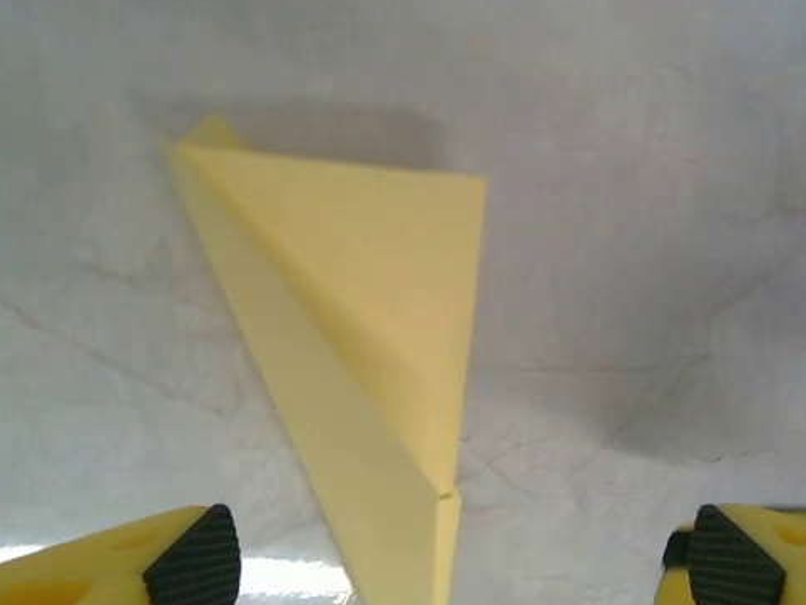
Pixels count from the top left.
The lateral correction needed for the plane at (363, 305) is to the left.
